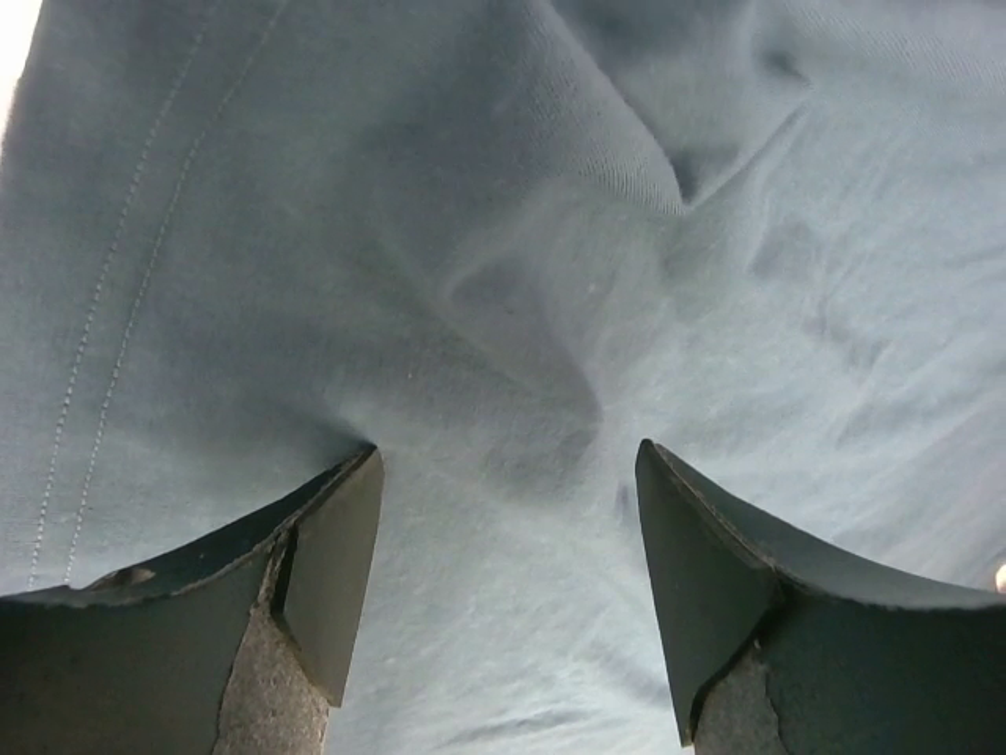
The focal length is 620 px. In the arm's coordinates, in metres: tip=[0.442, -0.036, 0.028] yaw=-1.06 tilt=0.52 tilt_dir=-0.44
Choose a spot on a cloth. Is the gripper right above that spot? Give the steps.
Cloth: pixel (500, 243)
Where the gripper would land: (491, 437)
Error right in the picture ≈ 0.003 m
Error up in the picture ≈ 0.051 m
Picture right, in the arm's axes = (cos(yaw), sin(yaw)) = (cos(-1.06), sin(-1.06)) = (0.489, -0.872)
Picture up, in the arm's axes = (-sin(yaw), cos(yaw)) = (0.872, 0.489)
Move = error right · picture right + error up · picture up = 0.003 · (0.489, -0.872) + 0.051 · (0.872, 0.489) = (0.046, 0.022) m
Target = tip + move = (0.442, -0.036) + (0.046, 0.022) = (0.488, -0.014) m
Length of the move = √(0.046² + 0.022²) = 0.051 m
Lined up (within 0.02 m)? 0.051 ≥ 0.02, so no
